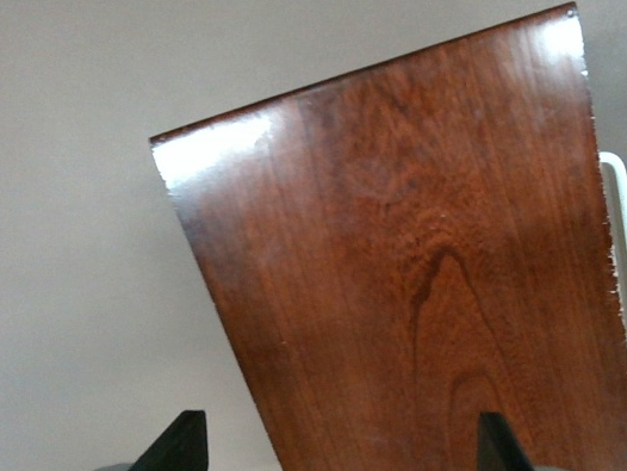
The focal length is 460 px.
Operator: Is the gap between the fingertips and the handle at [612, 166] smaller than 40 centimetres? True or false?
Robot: true
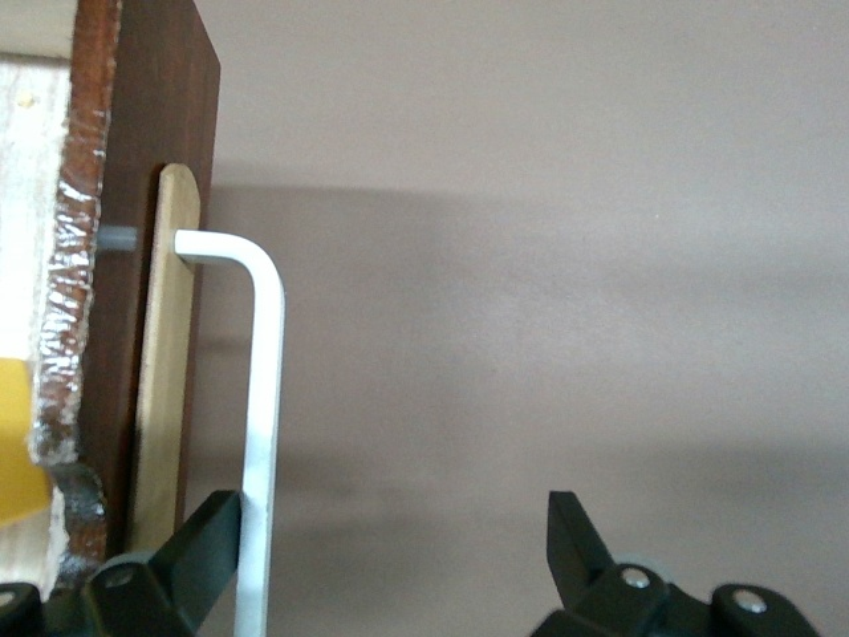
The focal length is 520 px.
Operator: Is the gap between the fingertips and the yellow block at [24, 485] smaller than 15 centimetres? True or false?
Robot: true
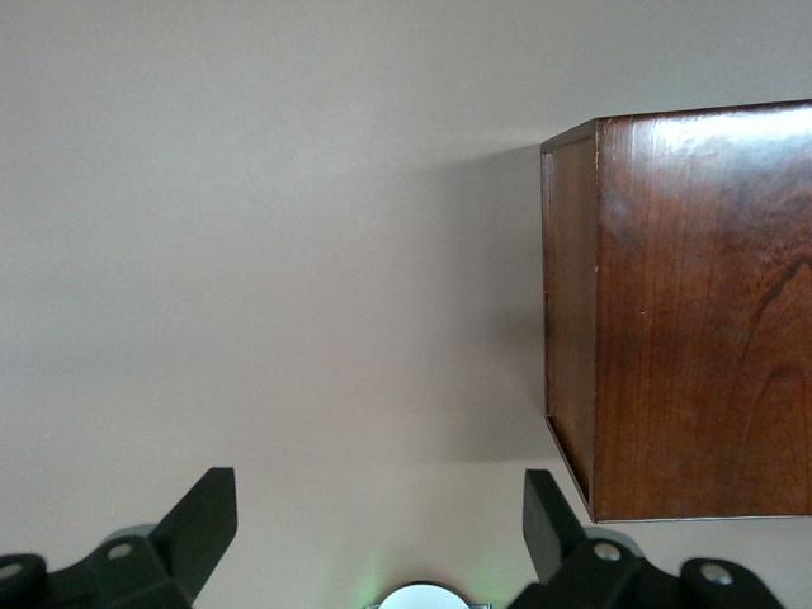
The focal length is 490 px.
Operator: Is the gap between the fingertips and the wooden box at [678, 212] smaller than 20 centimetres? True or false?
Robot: false
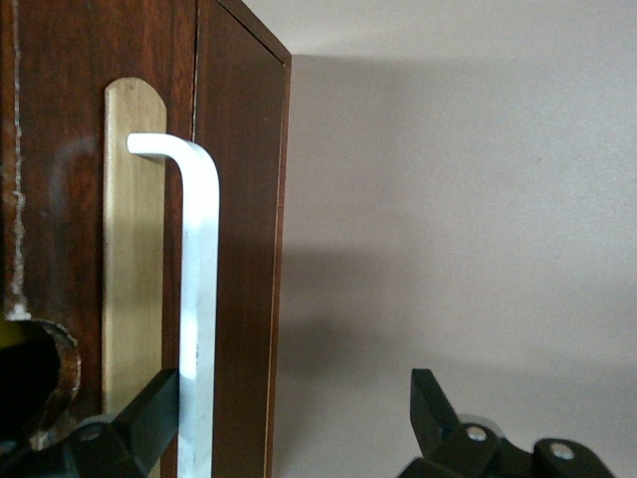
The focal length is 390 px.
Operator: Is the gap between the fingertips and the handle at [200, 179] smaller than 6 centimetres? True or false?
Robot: false
